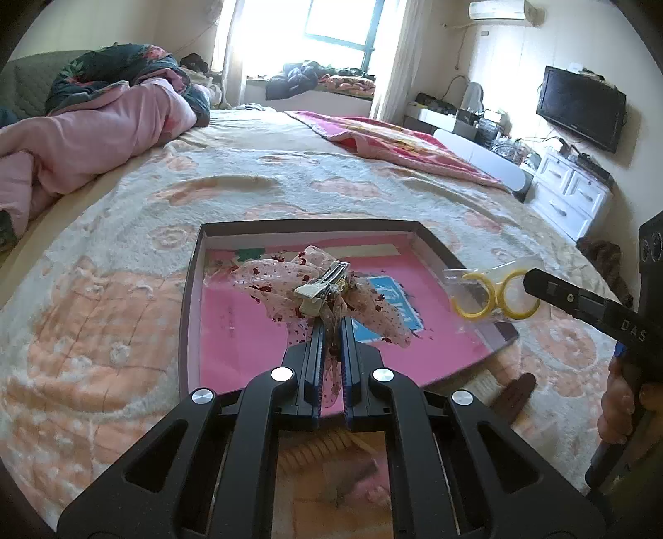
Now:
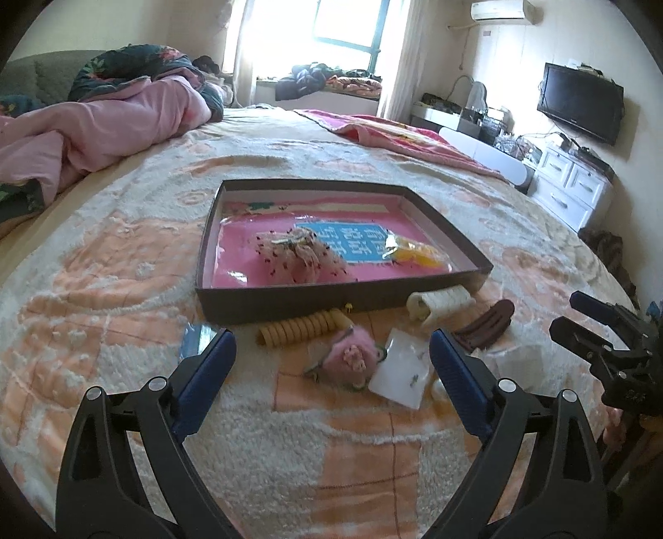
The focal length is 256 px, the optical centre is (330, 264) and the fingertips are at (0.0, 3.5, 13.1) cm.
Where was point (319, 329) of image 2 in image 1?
[334, 449]
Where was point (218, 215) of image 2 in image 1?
[199, 272]
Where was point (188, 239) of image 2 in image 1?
[165, 307]
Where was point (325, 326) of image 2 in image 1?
[341, 445]
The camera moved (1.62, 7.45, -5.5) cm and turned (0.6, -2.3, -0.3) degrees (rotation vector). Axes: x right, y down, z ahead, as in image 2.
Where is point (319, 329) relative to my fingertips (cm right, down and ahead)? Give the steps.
Same point in image 1: (334, 449)
Lens distortion: too large to triangulate
Depth ~ 18.9 cm
Right of the camera = (x - centre x) * depth / focal length = (319 - 330) * 18.9 / 256 = -0.8 cm
Down from the camera = (y - centre y) * depth / focal length = (329 - 264) * 18.9 / 256 = 4.8 cm
From the fingertips = (right, down, depth) - fingertips = (-0.8, 4.8, 18.9) - (0.0, 3.5, 13.1) = (-0.8, 1.3, 5.8) cm
Would closing now pinch that exact spot? no
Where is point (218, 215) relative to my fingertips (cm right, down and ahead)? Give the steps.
Same point in image 1: (199, 272)
Lens distortion: too large to triangulate
Depth ~ 28.6 cm
Right of the camera ~ -13.7 cm
Down from the camera ~ -5.9 cm
From the fingertips = (right, down, depth) - fingertips = (-13.7, -5.9, 28.6) - (0.0, 3.5, 13.1) = (-13.7, -9.4, 15.5) cm
Would closing now pinch that exact spot? no
